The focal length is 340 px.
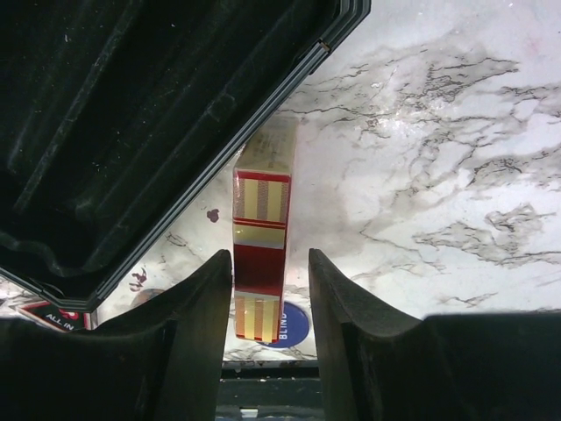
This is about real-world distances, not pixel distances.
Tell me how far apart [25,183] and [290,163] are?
0.15 meters

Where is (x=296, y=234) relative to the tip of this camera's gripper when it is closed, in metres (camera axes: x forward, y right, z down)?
(0.062, 0.014, -0.006)

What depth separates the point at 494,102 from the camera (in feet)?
0.53

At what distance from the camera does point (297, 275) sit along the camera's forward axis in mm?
228

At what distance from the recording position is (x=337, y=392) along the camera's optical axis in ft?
0.24

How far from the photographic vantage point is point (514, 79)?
0.513ft

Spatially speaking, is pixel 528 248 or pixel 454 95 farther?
pixel 528 248

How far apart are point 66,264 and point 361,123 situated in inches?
6.79

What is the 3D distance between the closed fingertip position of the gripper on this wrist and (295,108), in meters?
0.07

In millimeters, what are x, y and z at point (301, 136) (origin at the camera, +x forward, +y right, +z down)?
(178, 9, -40)

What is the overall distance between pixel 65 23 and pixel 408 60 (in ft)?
0.49

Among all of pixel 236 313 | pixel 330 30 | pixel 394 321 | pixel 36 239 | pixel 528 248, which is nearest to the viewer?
pixel 394 321

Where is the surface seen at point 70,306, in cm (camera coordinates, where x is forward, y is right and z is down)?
(18.3, -11.5, 5.0)

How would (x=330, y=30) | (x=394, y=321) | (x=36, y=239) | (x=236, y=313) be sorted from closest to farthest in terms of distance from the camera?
(x=394, y=321) → (x=330, y=30) → (x=236, y=313) → (x=36, y=239)

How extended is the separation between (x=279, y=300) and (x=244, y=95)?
8.5cm

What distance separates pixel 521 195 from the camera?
0.611ft

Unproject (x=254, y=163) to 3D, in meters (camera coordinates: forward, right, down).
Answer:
(0.119, -0.010, -0.017)

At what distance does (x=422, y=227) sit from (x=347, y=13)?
135mm

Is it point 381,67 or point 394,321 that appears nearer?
point 394,321

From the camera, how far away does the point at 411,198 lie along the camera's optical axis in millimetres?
192

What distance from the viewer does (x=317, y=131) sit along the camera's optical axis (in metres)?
0.18

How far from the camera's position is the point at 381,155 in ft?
0.59

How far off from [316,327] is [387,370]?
0.221 ft

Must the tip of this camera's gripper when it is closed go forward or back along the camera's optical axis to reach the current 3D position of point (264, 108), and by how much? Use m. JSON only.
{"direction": "back", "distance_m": 0.028}

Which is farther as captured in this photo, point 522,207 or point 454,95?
point 522,207

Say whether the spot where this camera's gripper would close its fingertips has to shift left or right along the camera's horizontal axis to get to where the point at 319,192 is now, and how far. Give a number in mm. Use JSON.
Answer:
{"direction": "right", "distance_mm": 26}

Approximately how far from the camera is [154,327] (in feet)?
0.23
